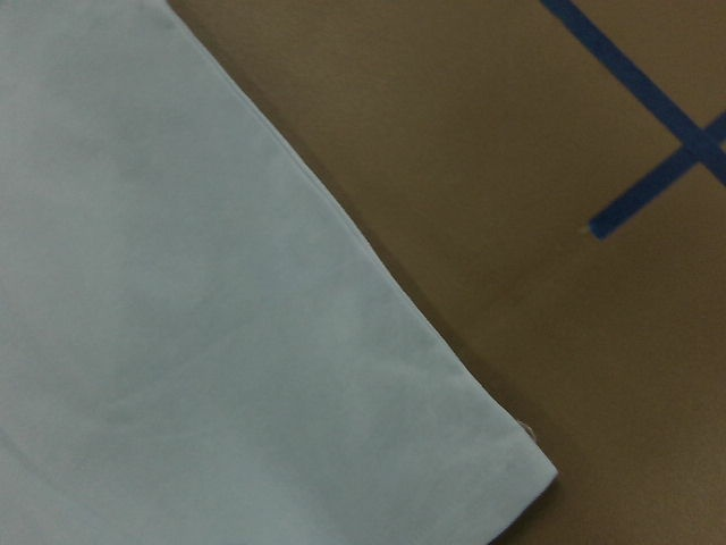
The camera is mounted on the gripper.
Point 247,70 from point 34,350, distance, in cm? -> 17.3
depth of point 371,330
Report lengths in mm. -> 232
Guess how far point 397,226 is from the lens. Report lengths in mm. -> 239
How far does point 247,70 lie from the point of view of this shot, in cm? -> 26.1
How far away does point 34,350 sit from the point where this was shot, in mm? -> 257
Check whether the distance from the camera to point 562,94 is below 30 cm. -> yes
